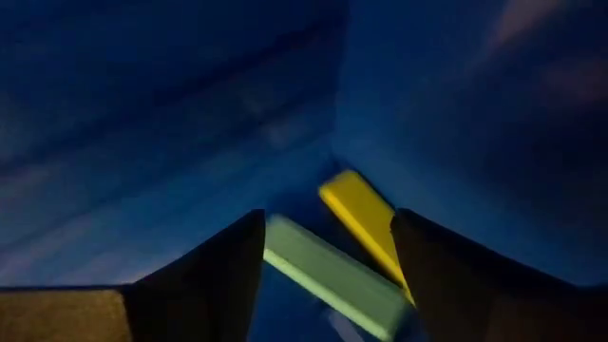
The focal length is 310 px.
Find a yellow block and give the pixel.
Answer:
(366, 228)

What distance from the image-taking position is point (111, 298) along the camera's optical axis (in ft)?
0.113

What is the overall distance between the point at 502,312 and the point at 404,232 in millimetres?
40

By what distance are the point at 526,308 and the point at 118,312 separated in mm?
62

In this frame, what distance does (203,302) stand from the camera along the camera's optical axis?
0.055m

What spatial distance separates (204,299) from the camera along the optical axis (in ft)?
0.181

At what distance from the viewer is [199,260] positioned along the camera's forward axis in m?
0.067

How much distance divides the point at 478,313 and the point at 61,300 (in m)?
0.072

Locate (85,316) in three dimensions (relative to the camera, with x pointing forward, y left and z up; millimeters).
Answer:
(35, 25, -17)

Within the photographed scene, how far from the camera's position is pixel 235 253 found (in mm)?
72

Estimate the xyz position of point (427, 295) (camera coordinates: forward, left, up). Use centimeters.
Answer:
(8.3, -3.4, -3.4)

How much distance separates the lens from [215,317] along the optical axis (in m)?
0.061

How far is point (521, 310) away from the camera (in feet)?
0.173

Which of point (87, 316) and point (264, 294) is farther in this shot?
point (264, 294)

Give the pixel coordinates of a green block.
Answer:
(327, 275)

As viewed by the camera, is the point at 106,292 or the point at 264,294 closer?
the point at 106,292

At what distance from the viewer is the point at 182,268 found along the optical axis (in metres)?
0.064

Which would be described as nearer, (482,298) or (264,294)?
(482,298)
